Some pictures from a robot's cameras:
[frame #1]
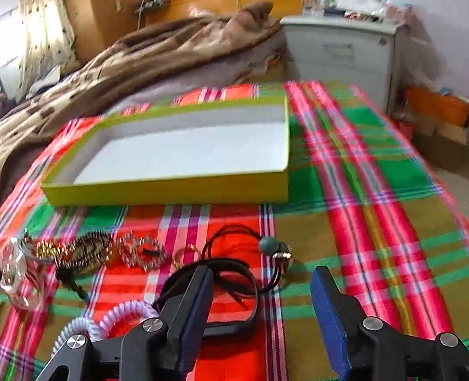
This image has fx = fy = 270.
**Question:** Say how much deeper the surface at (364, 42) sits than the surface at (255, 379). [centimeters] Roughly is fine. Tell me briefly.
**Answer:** About 56 centimetres.

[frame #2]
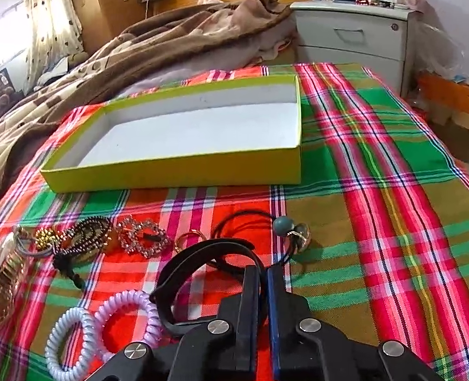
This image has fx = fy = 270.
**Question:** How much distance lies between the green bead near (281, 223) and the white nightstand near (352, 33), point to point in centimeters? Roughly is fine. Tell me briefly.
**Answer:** Just about 82 centimetres.

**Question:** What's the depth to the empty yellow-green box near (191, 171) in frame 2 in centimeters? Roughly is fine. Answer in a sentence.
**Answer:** That's 20 centimetres.

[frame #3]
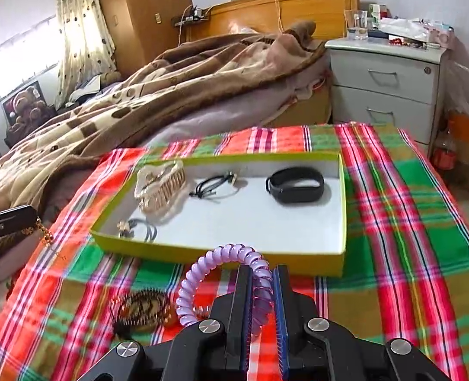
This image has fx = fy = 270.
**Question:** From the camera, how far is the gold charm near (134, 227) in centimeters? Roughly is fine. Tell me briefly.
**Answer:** Estimated at 32 centimetres.

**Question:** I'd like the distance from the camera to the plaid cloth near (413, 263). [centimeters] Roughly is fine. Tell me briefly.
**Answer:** 19 centimetres or so.

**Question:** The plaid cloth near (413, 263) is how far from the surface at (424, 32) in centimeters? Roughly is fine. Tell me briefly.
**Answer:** Approximately 94 centimetres.

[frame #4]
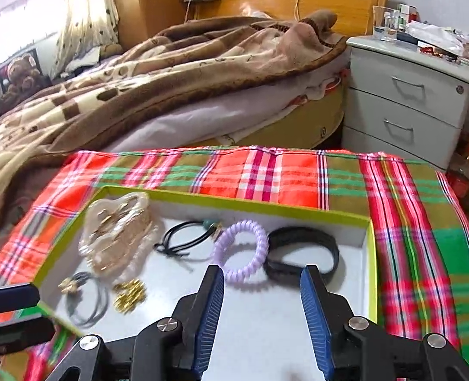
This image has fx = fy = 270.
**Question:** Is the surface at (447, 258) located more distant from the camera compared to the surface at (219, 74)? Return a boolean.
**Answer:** false

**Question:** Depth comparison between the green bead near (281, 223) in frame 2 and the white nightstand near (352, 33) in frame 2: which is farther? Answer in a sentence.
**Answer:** The white nightstand is the more distant one.

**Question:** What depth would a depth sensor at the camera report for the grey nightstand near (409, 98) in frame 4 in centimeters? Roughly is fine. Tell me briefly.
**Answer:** Depth: 61 centimetres.

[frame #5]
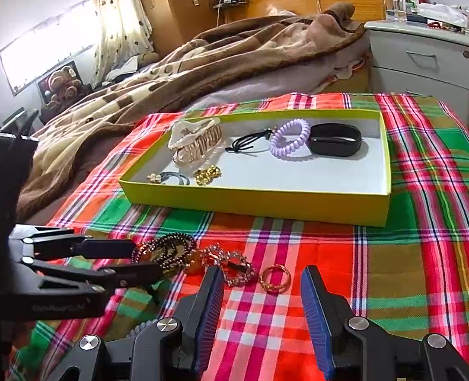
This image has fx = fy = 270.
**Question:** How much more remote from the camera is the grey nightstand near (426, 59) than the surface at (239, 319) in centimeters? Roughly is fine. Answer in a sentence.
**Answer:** It's 43 centimetres deeper.

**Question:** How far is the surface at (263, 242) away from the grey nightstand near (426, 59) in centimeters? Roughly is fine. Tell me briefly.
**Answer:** Straight line: 82 centimetres.

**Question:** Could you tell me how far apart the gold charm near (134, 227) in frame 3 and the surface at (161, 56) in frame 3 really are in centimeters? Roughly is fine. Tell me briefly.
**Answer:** About 140 centimetres, straight-line.

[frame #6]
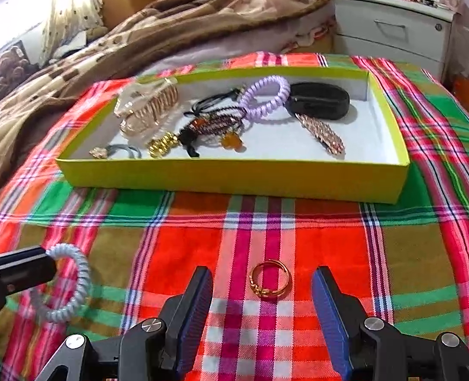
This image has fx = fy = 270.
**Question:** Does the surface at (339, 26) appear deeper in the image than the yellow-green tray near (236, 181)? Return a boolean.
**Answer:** true

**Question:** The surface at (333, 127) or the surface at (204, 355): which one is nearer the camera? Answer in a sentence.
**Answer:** The nearer one is the surface at (204, 355).

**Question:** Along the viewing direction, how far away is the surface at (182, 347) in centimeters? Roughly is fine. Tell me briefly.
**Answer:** Approximately 7 centimetres.

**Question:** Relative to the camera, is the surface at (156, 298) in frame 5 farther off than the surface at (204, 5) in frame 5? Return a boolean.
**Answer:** false

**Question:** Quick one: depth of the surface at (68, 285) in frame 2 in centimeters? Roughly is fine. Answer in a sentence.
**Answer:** It's roughly 17 centimetres from the lens.

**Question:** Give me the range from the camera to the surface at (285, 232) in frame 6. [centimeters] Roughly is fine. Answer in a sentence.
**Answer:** The camera is 15 centimetres from the surface at (285, 232) in frame 6.

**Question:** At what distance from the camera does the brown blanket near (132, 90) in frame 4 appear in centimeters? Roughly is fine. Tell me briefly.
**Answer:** Depth: 55 centimetres.

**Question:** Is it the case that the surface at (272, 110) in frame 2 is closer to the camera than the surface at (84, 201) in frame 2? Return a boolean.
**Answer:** false

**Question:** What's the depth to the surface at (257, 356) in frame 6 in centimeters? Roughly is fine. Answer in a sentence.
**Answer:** The depth is 11 centimetres.

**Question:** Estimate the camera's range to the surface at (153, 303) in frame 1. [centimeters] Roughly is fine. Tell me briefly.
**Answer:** Looks like 16 centimetres.

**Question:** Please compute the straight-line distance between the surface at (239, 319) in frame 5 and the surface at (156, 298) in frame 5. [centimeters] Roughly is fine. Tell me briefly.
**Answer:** roughly 7 centimetres

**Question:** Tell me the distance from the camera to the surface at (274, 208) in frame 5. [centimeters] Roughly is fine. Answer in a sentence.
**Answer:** Its depth is about 21 centimetres.

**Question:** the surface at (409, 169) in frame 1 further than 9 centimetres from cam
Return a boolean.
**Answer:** true

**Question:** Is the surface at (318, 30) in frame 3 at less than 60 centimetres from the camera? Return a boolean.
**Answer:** false

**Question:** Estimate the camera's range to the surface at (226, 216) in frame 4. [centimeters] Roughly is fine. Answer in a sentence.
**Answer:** The surface at (226, 216) in frame 4 sits about 24 centimetres away.

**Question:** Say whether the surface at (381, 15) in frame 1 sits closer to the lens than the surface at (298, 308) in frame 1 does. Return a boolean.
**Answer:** false

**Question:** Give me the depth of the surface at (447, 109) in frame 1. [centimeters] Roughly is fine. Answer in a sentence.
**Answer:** That's 76 centimetres.

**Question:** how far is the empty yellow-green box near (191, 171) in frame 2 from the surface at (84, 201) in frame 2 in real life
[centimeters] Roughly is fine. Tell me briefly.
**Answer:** About 13 centimetres apart.

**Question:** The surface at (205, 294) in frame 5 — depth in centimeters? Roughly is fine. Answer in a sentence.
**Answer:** It's roughly 9 centimetres from the lens.

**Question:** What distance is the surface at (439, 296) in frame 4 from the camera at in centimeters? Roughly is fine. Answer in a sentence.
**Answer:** The camera is 15 centimetres from the surface at (439, 296) in frame 4.

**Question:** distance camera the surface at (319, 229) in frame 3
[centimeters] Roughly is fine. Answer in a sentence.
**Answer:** That's 25 centimetres.

